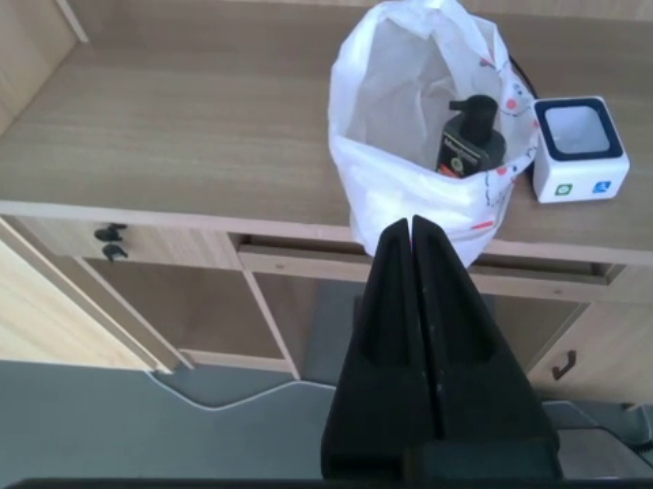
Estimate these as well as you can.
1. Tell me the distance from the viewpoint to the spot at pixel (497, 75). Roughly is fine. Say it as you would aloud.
Fifty-four centimetres.
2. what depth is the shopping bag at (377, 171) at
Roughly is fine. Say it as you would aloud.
Forty-four centimetres.
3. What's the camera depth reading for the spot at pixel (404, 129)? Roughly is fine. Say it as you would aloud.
Fifty-seven centimetres.
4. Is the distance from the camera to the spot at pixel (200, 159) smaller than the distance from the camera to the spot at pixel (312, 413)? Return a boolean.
True
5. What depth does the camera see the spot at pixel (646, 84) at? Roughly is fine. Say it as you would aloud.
Sixty-four centimetres.
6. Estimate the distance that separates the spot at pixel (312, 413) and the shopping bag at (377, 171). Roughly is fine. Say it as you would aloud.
Eighty-three centimetres.
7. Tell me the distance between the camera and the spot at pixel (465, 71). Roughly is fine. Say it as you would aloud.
Fifty-eight centimetres.
